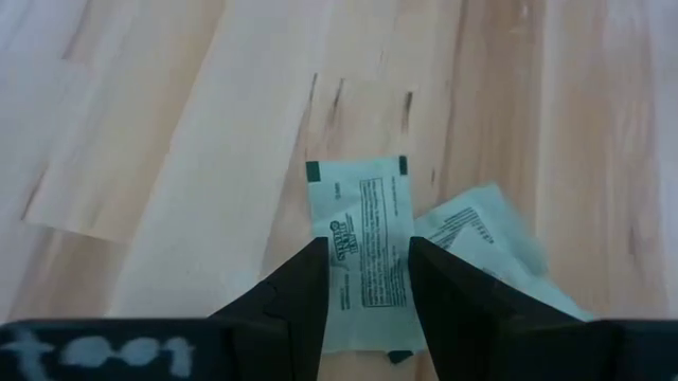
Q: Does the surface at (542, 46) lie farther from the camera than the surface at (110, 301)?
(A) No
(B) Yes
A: B
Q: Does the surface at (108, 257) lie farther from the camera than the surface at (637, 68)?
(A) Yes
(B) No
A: B
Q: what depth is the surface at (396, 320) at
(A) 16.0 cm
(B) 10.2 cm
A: B
